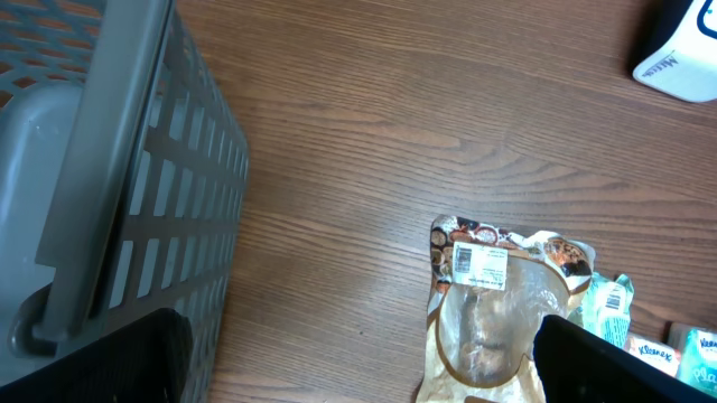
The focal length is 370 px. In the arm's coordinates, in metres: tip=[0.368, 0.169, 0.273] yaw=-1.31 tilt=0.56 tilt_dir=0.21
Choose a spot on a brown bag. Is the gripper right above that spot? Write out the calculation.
Brown bag: at (484, 261)
Spot straight below the gripper: (350, 263)
Error right in the picture ≈ 0.125 m
Error up in the picture ≈ 0.005 m
Picture right, in the arm's axes = (cos(yaw), sin(yaw)) = (cos(-1.31), sin(-1.31)) = (0.258, -0.966)
Picture up, in the arm's axes = (-sin(yaw), cos(yaw)) = (0.966, 0.258)
Move = error right · picture right + error up · picture up = 0.125 · (0.258, -0.966) + 0.005 · (0.966, 0.258) = (0.037, -0.119) m
New position = tip + move = (0.368, 0.169) + (0.037, -0.119) = (0.405, 0.050) m
Length of the move = √(0.037² + (-0.119)²) = 0.125 m
Lined up (within 0.02 m)? 0.125 ≥ 0.02, so no
